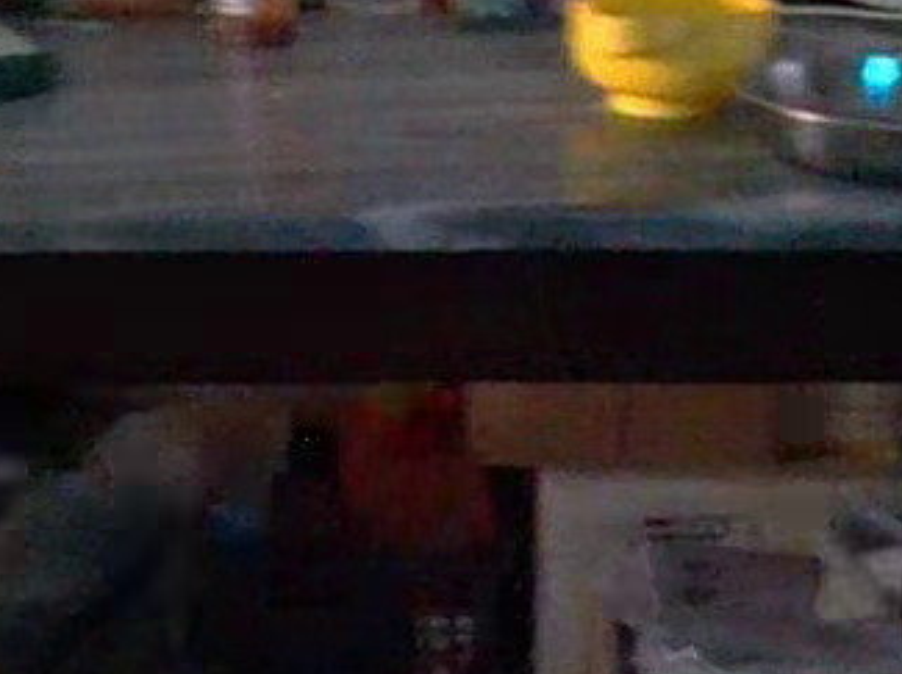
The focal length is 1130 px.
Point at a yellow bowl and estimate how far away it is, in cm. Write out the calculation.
Position in the image: (670, 48)
Edge pixels: (570, 49), (764, 49)
Size in pixels = 764 − 570 = 194 px
Real size ≈ 9.8 cm
Depth = focal length × real size ÷ size in pixels = 1130 × 9.8 ÷ 194 = 57.1 cm
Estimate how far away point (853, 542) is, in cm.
100.8
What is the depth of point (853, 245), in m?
0.466
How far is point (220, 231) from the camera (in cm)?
46.0
